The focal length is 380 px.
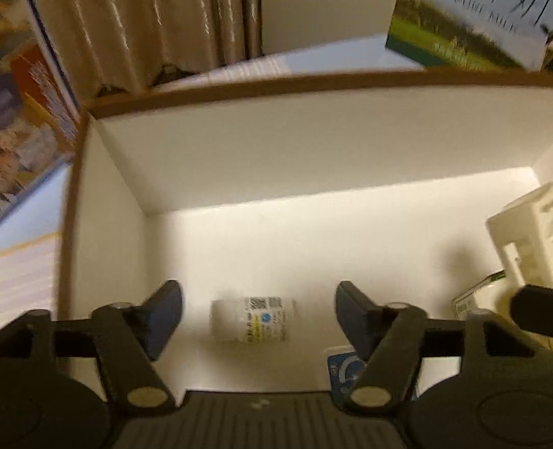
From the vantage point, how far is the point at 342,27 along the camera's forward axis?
2.461 feet

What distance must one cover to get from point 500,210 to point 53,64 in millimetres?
357

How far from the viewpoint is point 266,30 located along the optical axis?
1.18m

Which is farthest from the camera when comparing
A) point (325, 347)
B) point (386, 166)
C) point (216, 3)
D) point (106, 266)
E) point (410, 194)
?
point (216, 3)

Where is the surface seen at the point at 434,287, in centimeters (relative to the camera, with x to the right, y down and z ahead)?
(11.0, 4.5, 25.0)

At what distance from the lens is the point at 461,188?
28.3 centimetres

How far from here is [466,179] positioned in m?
0.29

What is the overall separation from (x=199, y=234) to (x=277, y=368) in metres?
0.10

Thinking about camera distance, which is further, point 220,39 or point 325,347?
point 220,39

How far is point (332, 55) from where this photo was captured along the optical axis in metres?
0.35

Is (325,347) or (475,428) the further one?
(325,347)

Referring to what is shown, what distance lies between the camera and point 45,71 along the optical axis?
0.686ft

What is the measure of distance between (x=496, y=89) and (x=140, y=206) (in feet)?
0.80

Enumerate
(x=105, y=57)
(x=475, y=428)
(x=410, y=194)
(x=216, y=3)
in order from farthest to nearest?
(x=105, y=57) > (x=216, y=3) > (x=410, y=194) > (x=475, y=428)

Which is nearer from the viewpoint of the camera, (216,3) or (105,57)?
(216,3)

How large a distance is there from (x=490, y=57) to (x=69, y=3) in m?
1.17

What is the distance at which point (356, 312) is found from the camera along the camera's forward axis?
0.12 meters

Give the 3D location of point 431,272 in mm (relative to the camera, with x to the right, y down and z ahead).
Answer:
(110, 35, 254)

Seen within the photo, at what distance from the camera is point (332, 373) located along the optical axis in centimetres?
19.5

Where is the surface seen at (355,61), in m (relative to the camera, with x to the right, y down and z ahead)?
(0.080, -0.160, 0.348)

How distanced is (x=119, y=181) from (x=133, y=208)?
2.9 centimetres

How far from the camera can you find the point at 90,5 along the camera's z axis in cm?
94.3

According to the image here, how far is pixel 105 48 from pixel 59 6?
0.806ft
